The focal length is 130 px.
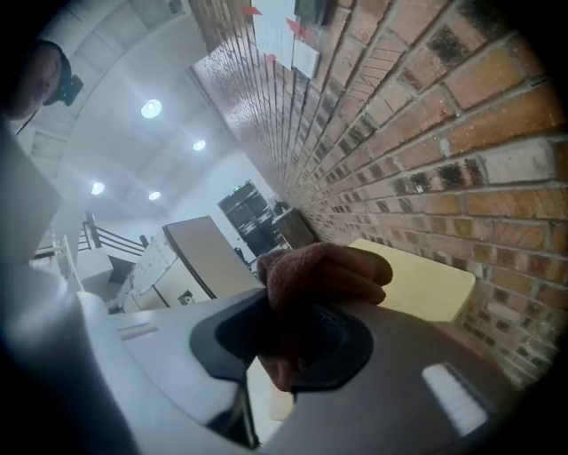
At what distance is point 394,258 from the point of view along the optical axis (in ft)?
1.376

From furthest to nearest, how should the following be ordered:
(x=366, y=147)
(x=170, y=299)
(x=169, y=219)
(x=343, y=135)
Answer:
(x=169, y=219), (x=170, y=299), (x=343, y=135), (x=366, y=147)

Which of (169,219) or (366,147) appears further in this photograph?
(169,219)

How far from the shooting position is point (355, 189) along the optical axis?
50.0 centimetres

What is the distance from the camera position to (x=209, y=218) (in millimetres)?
2137

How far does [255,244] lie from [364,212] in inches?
205.69

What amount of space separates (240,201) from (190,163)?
2.677 metres

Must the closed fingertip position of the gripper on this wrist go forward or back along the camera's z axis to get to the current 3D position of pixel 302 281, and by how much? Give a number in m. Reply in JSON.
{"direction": "back", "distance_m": 0.027}

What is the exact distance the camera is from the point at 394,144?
0.228 metres

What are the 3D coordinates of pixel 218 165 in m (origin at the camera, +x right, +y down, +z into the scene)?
(-2.728, -2.342, 4.969)

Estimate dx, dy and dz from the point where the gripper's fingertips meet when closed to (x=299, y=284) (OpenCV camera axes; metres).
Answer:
(0.016, -0.014, -0.028)

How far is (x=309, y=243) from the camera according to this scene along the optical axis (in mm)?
2162

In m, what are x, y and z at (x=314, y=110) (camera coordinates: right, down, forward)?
(0.101, -0.381, 0.374)

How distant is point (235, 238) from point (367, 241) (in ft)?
17.306

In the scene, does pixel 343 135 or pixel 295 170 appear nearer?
pixel 343 135

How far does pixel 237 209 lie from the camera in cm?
545.2

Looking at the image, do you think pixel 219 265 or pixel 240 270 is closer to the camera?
pixel 219 265

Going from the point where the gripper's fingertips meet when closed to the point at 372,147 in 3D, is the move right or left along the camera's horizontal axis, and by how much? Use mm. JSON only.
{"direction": "right", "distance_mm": 240}

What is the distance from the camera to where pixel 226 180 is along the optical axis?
5139 mm

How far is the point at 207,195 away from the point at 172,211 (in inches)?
67.89

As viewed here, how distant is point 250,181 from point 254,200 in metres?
0.786

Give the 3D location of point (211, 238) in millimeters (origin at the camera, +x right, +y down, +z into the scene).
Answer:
(-1140, 248, 1929)

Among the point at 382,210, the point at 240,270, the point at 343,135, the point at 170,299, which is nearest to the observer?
the point at 343,135

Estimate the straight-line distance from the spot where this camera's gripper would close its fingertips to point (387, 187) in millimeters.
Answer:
415

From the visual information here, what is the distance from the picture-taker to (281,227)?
2137 millimetres

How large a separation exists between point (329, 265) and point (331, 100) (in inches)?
17.03

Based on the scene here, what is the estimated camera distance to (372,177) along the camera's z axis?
0.367 metres
